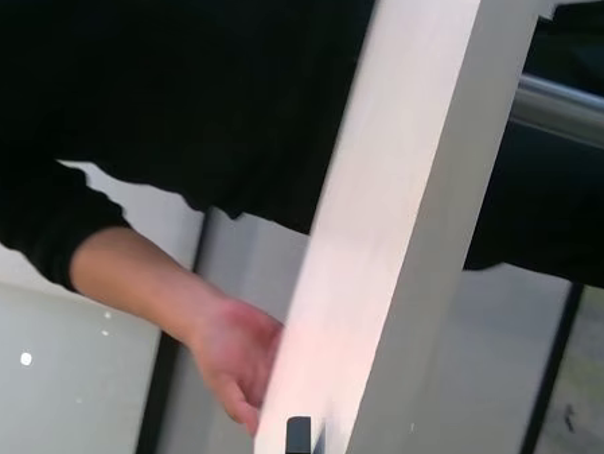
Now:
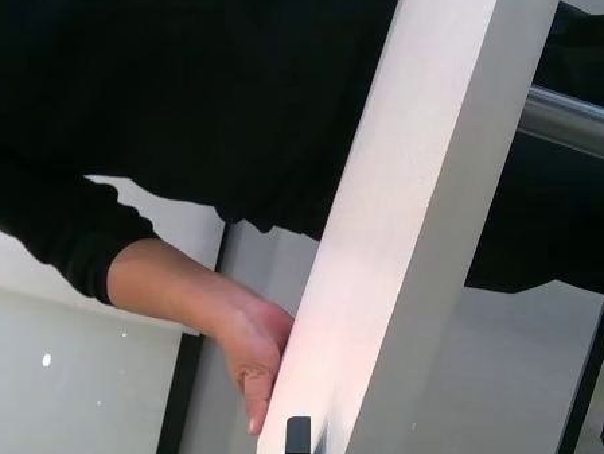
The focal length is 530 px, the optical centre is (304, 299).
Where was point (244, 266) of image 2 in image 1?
[220, 261]
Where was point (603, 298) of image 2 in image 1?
[566, 286]
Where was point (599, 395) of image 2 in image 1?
[563, 378]
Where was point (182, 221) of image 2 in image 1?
[160, 214]
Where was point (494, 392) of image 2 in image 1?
[464, 378]
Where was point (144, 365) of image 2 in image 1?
[124, 356]
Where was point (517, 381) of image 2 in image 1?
[486, 367]
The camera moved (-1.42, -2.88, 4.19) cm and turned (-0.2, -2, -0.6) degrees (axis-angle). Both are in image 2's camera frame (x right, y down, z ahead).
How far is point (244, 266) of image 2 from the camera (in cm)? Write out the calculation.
Match in image 1: (220, 261)
Lens distortion: small
With the camera's turn undone = (220, 261) rotated by (0.2, 2, 0.6) degrees = (239, 259)
Parallax in y = 259 - 266 = -7 px, too small to triangulate
Depth by eye ≈ 125.2 cm
